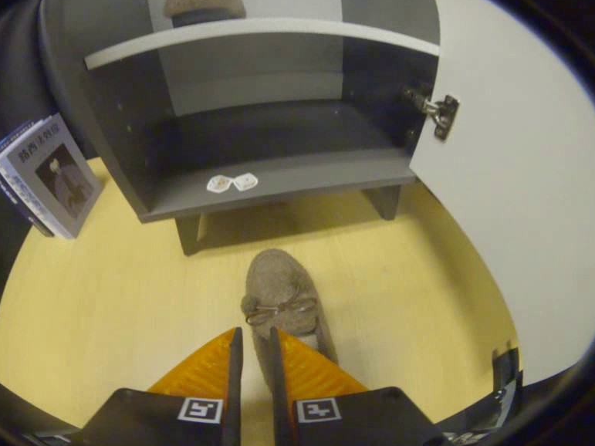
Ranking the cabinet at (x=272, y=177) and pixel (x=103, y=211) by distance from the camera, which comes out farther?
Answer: Pixel (x=103, y=211)
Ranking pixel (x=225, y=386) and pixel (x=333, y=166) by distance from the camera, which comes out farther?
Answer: Pixel (x=333, y=166)
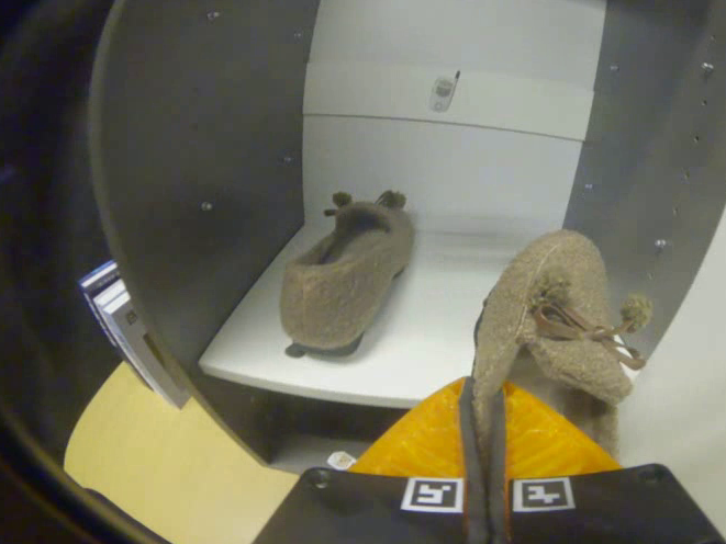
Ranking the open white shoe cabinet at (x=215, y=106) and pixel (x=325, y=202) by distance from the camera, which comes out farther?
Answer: Pixel (x=325, y=202)
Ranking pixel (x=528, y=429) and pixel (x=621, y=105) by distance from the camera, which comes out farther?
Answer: Pixel (x=621, y=105)
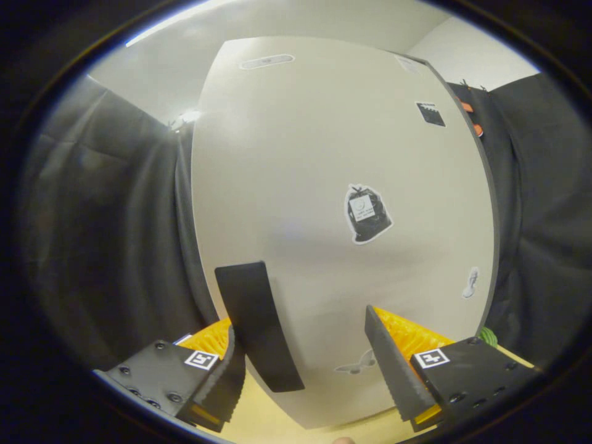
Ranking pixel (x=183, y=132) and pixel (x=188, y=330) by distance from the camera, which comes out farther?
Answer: Pixel (x=183, y=132)
